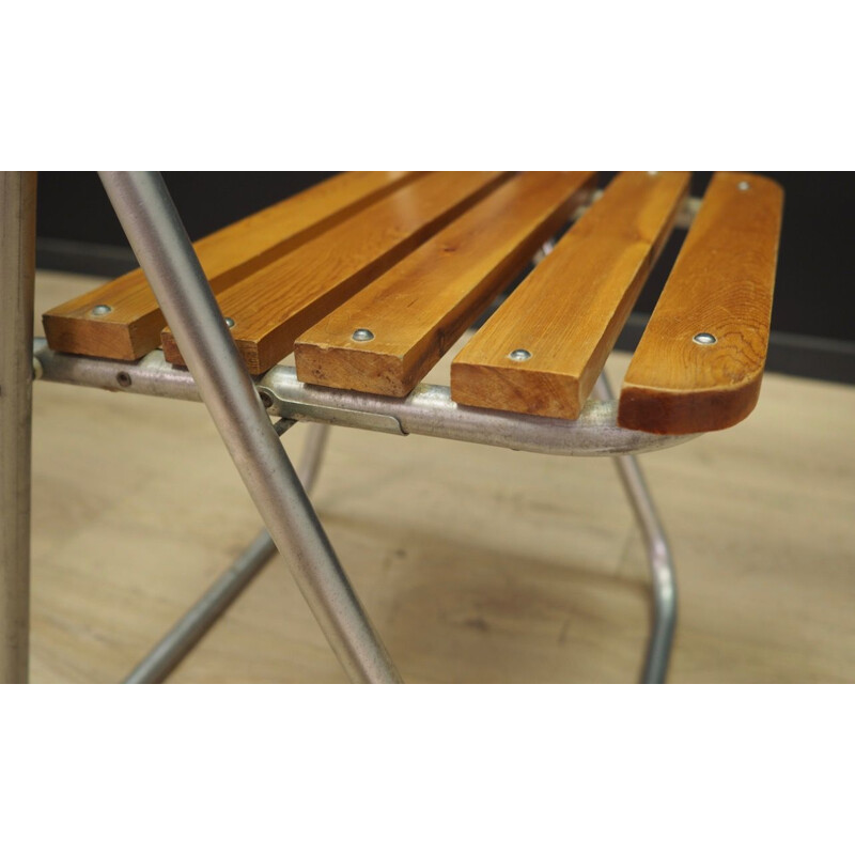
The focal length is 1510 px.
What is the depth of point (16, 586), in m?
0.82
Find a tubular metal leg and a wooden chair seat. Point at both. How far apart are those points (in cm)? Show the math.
Tubular metal leg: pixel (242, 420), depth ~ 71.3 cm
Wooden chair seat: pixel (455, 263), depth ~ 83.8 cm
Offset in the image plane ~ 13.6 cm
Depth offset = 83.8 - 71.3 = 12.5 cm
Straight-line distance = sqrt(offset in the image plane**2 + depth offset**2) = sqrt(13.6**2 + 12.5**2) = 18.5 cm
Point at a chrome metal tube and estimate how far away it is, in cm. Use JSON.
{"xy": [371, 408], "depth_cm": 72.3}
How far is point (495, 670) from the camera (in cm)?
106.4
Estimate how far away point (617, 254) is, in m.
0.85
